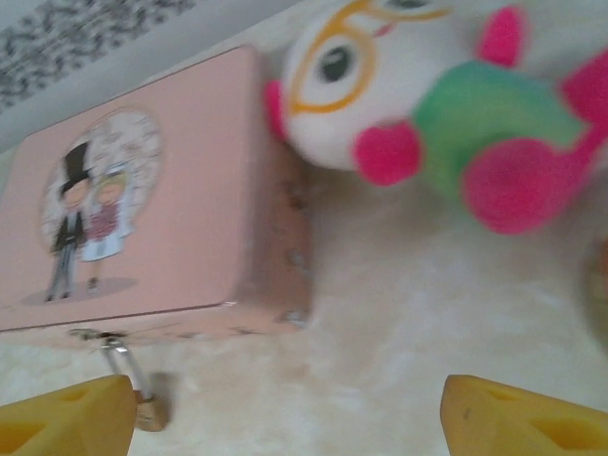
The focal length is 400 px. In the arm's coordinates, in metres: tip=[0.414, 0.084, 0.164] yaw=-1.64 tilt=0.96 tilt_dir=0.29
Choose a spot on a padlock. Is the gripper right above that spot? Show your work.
Padlock: pixel (150, 411)
Going straight down, the gripper lands at: (409, 410)
Error right in the picture: about -0.168 m
Error up in the picture: about 0.000 m
Picture right, in the arm's axes = (cos(yaw), sin(yaw)) = (cos(-1.64), sin(-1.64)) = (-0.069, -0.998)
Picture up, in the arm's axes = (-sin(yaw), cos(yaw)) = (0.998, -0.069)
Move = error right * picture right + error up * picture up = -0.168 * (-0.069, -0.998) + 0.000 * (0.998, -0.069) = (0.012, 0.168) m
Target = tip + move = (0.414, 0.084) + (0.012, 0.168) = (0.426, 0.252) m
Length of the move = sqrt(0.012^2 + 0.168^2) = 0.168 m
Lined up (within 0.02 m)? 0.168 >= 0.02, so no
